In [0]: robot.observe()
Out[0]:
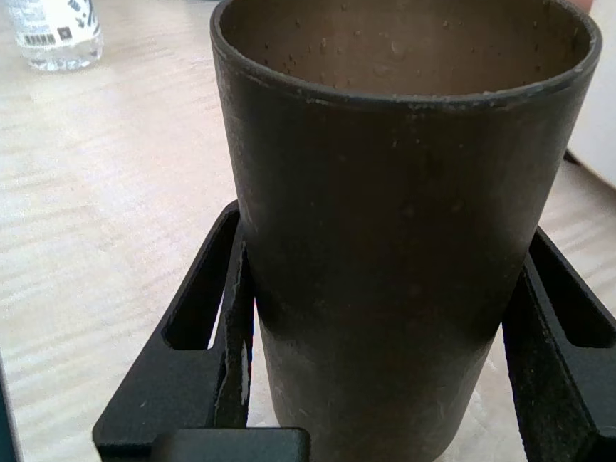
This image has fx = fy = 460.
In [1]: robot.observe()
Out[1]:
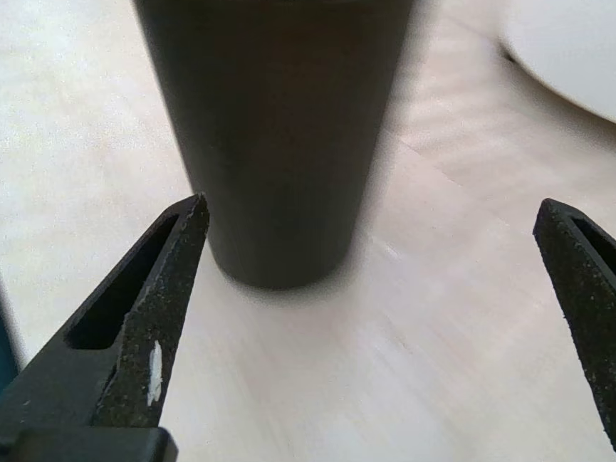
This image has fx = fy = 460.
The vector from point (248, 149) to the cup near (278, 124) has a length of 14 mm.
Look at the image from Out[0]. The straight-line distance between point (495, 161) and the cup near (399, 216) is 15 mm.
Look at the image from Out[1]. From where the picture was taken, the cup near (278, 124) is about 126 mm away.
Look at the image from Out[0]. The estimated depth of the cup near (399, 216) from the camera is 65 mm.
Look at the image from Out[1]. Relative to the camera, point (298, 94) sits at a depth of 119 mm.
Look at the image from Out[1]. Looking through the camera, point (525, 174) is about 242 mm away.
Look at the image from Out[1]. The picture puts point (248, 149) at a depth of 135 mm.
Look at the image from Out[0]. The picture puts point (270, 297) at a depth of 92 mm.
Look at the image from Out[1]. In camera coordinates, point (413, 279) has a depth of 193 mm.
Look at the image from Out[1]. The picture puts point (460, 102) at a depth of 291 mm.
